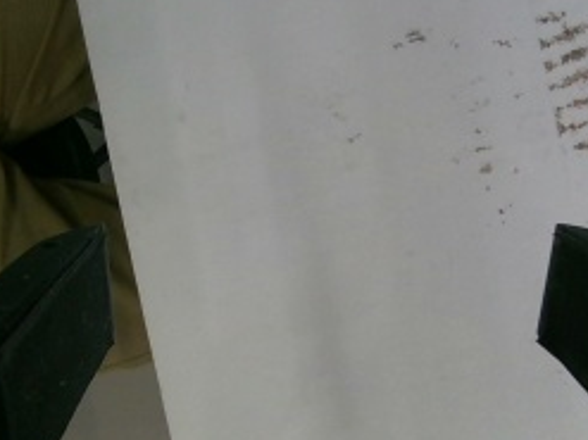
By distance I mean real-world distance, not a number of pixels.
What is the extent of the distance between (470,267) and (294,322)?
0.09m

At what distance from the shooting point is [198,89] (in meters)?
0.26

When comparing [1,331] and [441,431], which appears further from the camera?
[441,431]

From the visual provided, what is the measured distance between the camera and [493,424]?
265mm

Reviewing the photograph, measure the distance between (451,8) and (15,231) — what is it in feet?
1.13

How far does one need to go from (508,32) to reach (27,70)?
34.7cm

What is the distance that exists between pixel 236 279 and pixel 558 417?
0.582 feet

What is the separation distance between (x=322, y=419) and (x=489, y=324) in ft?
0.32

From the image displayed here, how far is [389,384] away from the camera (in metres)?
0.26

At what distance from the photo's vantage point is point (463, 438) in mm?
264

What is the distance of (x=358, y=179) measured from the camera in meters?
0.26

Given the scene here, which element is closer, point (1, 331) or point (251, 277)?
point (1, 331)

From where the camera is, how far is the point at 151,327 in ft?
0.85

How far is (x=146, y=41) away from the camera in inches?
10.10

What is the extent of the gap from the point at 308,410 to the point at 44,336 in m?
0.21

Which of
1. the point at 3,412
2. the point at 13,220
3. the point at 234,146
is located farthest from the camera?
the point at 13,220

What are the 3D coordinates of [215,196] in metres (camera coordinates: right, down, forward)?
(-0.040, -0.012, 0.259)

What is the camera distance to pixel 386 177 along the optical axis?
0.855 ft

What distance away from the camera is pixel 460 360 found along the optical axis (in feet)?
0.86

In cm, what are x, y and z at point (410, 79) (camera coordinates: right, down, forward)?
(5.8, -7.0, 26.0)

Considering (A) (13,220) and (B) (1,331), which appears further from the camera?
(A) (13,220)

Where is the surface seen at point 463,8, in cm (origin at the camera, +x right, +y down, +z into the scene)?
(8.4, -10.5, 25.9)

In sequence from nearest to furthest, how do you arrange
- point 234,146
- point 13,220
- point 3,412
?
point 3,412, point 234,146, point 13,220
